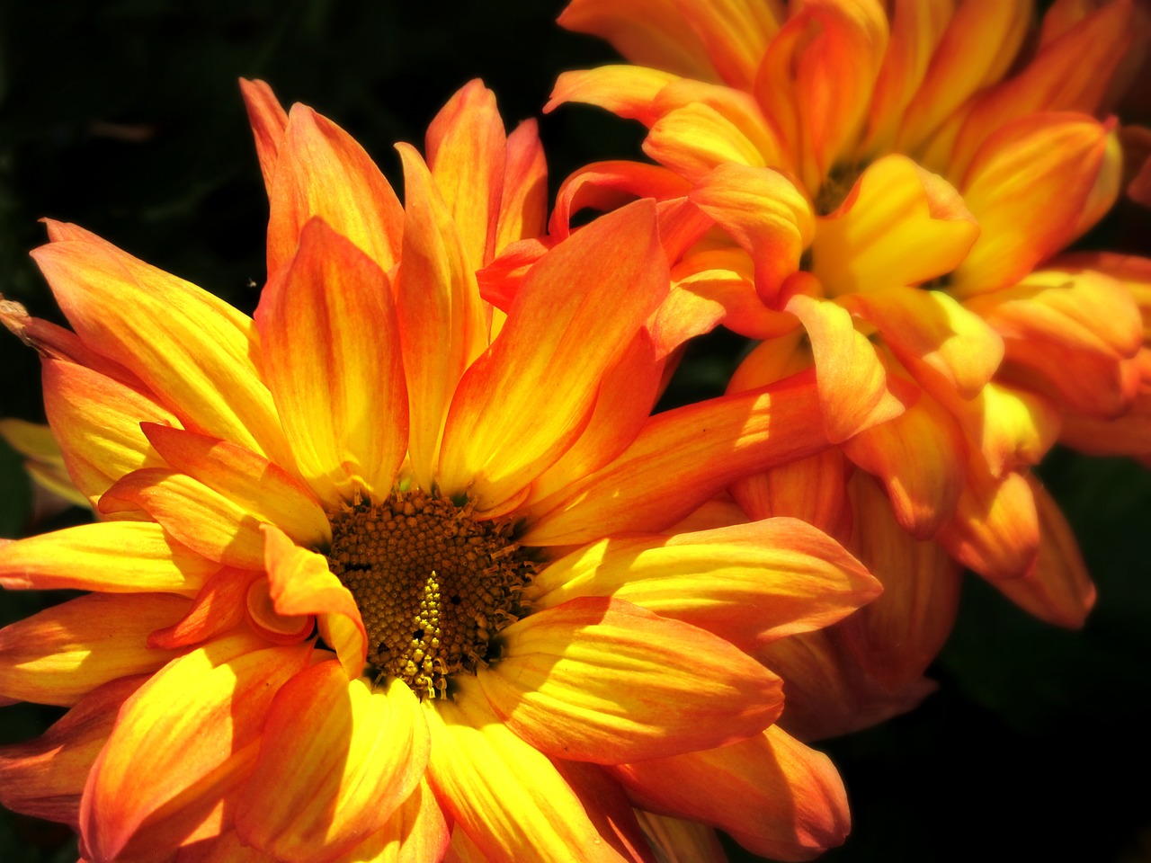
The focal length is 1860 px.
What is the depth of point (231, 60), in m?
0.179
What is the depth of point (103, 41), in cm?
17.7
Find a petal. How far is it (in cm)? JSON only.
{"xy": [720, 580], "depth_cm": 13.1}
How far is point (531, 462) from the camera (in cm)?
13.9
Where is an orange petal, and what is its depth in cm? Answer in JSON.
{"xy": [434, 313], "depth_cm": 13.1}
